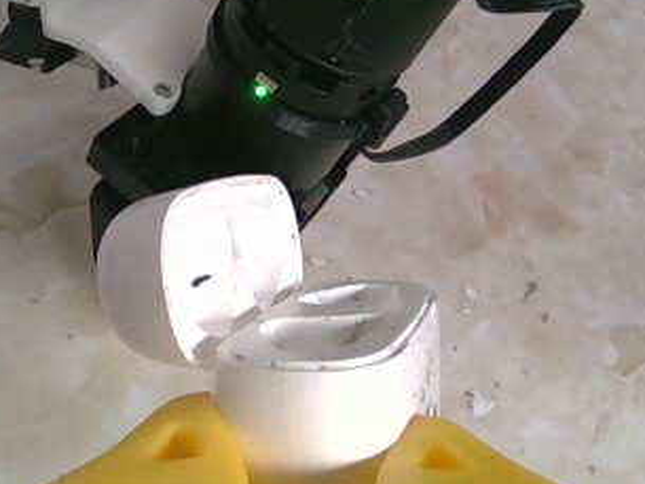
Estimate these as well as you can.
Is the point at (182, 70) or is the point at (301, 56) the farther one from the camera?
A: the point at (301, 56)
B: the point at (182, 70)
B

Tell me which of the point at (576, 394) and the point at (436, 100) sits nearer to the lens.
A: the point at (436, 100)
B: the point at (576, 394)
B

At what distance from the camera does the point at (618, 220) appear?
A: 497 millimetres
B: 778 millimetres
A

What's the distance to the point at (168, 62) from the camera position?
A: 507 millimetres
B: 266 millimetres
B

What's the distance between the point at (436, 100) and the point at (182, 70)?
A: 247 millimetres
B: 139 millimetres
A

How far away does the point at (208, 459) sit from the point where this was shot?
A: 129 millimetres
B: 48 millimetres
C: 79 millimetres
C

